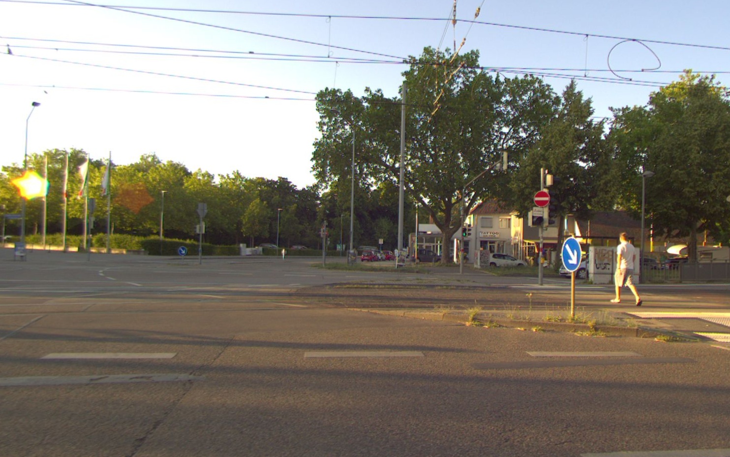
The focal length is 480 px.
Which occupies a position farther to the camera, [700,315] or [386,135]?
[386,135]

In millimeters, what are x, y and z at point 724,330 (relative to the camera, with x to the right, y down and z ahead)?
(6289, 1708, 8143)

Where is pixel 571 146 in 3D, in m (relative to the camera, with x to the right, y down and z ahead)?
(12.73, -4.83, 29.24)

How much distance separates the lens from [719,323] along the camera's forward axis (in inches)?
346

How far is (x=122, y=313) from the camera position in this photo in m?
8.33

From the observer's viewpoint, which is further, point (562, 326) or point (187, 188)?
point (187, 188)

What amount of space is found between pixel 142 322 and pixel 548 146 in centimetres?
2943

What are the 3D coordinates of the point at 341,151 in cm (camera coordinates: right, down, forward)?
(-190, -599, 3973)

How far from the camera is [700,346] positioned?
681cm

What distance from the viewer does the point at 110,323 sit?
24.6 feet

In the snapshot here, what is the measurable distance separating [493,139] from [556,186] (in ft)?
29.4

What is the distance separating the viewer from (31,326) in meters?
7.10

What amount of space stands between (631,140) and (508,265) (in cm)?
1432

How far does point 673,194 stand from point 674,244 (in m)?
23.6

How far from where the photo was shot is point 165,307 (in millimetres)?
9105

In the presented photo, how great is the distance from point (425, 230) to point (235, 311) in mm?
57307

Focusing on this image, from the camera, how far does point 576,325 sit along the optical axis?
26.2 feet

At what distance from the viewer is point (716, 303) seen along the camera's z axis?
11641 mm

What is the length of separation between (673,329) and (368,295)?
636 cm

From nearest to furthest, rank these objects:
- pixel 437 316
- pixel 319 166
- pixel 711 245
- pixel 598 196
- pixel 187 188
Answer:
pixel 437 316 → pixel 598 196 → pixel 319 166 → pixel 711 245 → pixel 187 188

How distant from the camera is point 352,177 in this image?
4188 cm

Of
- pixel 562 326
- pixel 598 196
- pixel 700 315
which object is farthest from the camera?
pixel 598 196

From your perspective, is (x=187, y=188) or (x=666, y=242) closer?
(x=666, y=242)
